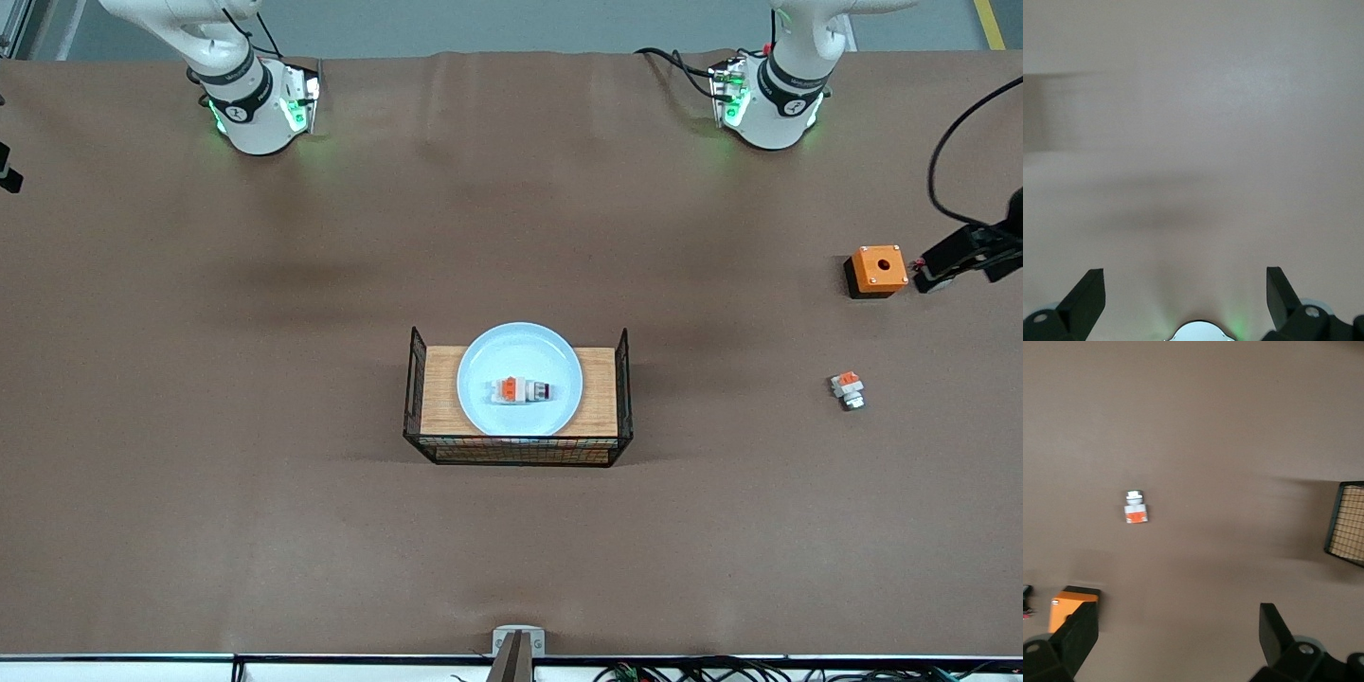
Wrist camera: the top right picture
how far away is the spot at pixel x=1043, y=87 from the camera in this shot
629 mm.
From where this photo was taken, how far away is the spot at pixel x=1148, y=255?
686 mm.
Find the distance between the spot at pixel x=1336, y=237 and the camera.
649 mm.
